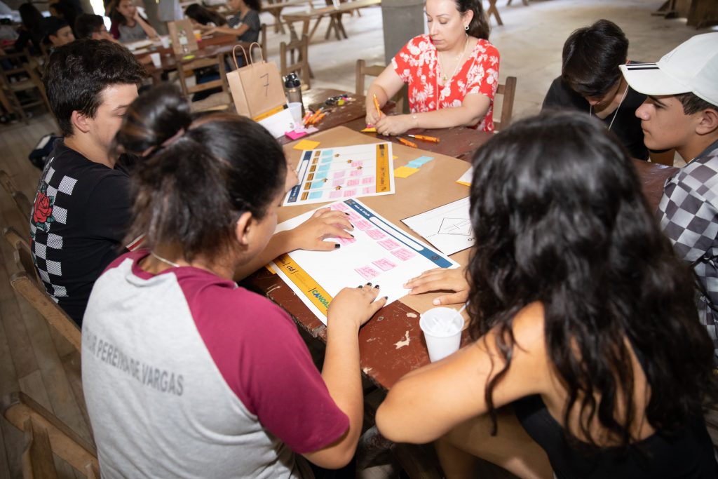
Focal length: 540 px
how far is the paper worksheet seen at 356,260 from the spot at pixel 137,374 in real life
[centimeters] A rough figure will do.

61

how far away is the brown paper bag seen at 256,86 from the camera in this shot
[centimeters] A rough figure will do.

209

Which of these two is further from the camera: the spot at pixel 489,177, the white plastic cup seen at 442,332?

white plastic cup seen at 442,332

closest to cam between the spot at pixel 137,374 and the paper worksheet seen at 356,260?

spot at pixel 137,374

